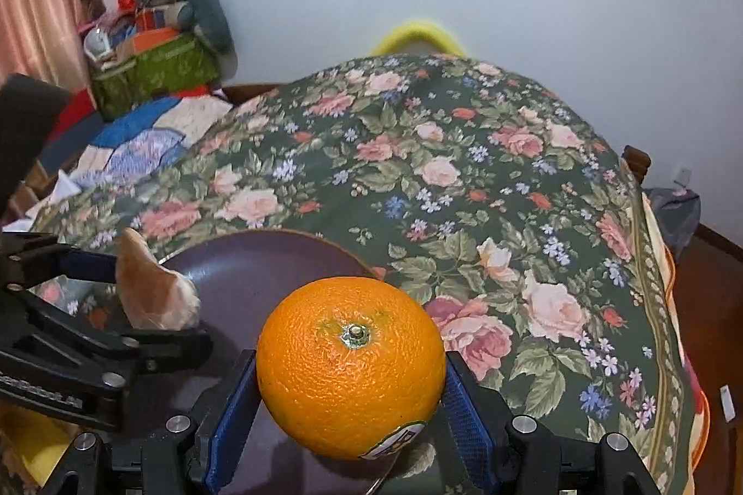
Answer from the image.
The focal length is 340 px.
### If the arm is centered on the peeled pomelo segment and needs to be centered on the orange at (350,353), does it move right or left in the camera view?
Right

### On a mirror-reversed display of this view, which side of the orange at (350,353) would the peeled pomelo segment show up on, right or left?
Right

